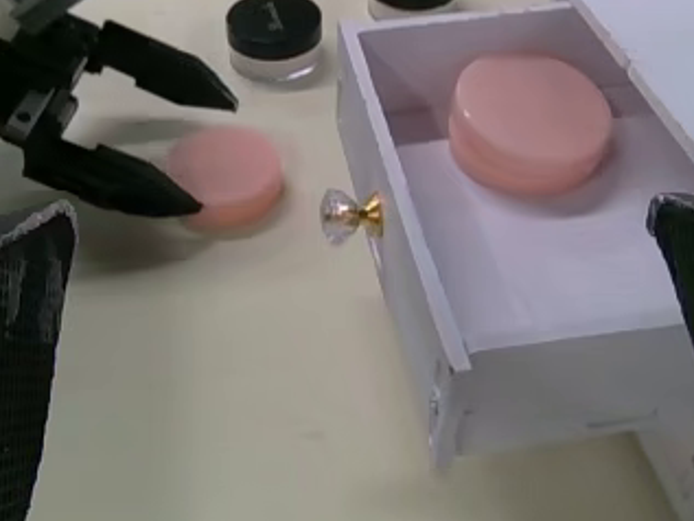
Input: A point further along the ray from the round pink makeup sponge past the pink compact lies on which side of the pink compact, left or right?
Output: Right.
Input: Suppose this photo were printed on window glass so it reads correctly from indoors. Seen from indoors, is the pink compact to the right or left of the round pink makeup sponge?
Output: Right.
